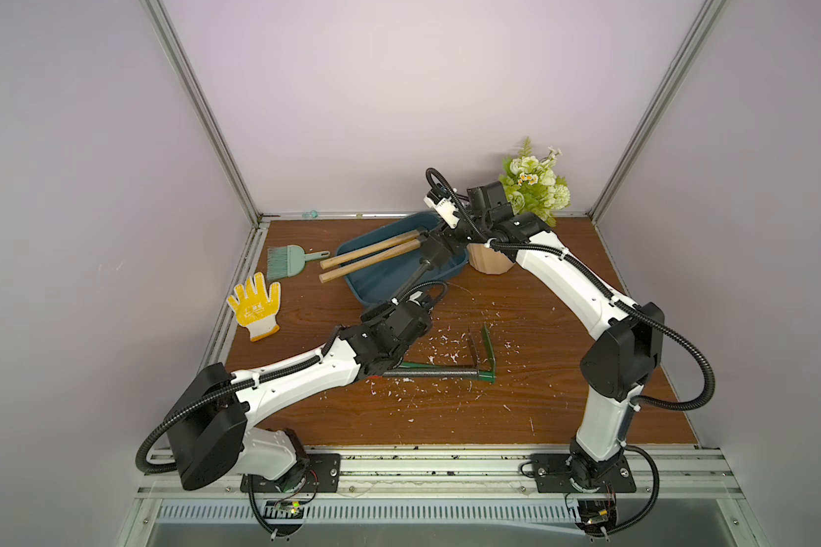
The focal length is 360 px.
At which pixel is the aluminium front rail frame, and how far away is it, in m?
(369, 475), 0.765 m
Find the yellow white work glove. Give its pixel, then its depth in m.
(257, 311), 1.004 m
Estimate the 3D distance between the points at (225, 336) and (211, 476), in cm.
60.3
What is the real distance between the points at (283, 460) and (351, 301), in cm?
41.1
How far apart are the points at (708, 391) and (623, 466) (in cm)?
44.4
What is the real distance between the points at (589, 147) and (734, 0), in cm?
41.1
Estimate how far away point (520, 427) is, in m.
0.81
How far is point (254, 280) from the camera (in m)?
1.07
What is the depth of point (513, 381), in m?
0.87
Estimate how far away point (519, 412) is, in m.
0.83
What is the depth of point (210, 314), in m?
1.05
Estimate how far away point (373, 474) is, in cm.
76.4
